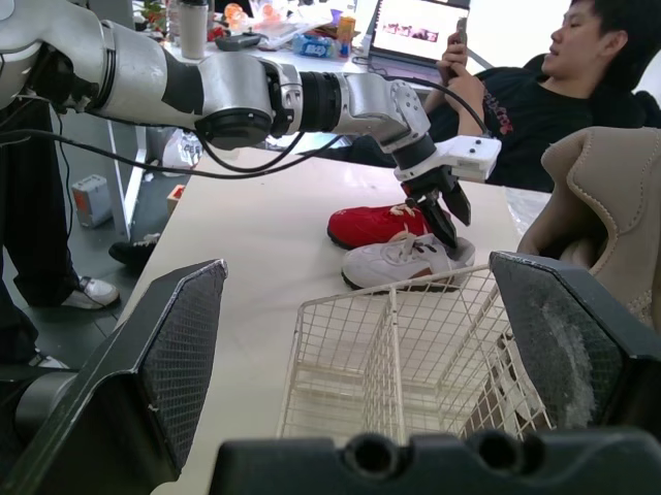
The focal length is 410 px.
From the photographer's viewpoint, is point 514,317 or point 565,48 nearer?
point 514,317

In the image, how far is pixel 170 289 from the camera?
76 mm

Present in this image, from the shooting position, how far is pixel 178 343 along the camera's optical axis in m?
0.073

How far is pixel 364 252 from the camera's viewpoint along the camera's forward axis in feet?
1.584

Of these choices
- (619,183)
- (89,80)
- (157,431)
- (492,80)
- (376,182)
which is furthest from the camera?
(492,80)

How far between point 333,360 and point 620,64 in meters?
0.941

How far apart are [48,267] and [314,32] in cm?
105.7

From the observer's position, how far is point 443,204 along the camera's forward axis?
56.8cm

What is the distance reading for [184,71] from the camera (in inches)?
12.83

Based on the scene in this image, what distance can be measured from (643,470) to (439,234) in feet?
1.442

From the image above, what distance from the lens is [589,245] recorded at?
0.690 ft

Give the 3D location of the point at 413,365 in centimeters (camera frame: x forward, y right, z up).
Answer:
(40.4, 8.3, -11.9)

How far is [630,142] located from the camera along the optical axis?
6.70 inches

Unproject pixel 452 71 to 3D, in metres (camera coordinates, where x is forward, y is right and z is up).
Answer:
(1.019, 0.310, 0.450)

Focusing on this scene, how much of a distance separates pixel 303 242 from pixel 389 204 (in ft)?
0.577

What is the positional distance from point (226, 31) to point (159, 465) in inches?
54.91

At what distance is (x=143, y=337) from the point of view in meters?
0.065

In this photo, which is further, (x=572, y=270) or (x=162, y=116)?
(x=162, y=116)

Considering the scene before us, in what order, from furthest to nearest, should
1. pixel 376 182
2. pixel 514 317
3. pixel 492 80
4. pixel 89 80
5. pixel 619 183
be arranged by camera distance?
pixel 492 80 → pixel 376 182 → pixel 89 80 → pixel 619 183 → pixel 514 317

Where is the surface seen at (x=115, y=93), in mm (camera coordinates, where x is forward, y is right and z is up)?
(296, -161, 115)

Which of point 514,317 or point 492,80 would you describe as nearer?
point 514,317

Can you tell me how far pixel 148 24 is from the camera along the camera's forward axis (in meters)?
1.144

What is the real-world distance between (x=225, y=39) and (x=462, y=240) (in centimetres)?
100.8
